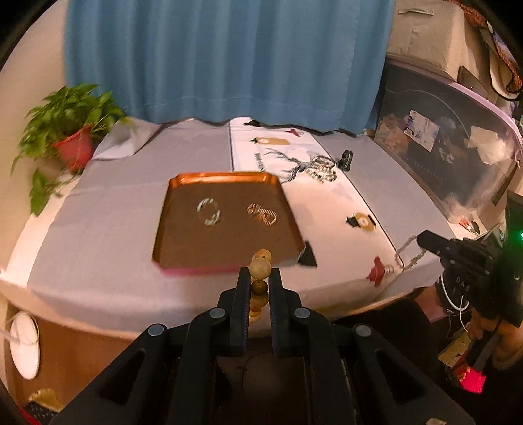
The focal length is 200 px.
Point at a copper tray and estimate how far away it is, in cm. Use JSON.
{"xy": [228, 178], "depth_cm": 46.5}
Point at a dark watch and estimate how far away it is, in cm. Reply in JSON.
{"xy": [346, 160], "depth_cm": 53.2}
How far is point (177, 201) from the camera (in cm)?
40.3
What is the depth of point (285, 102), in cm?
64.7
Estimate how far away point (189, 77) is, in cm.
56.9
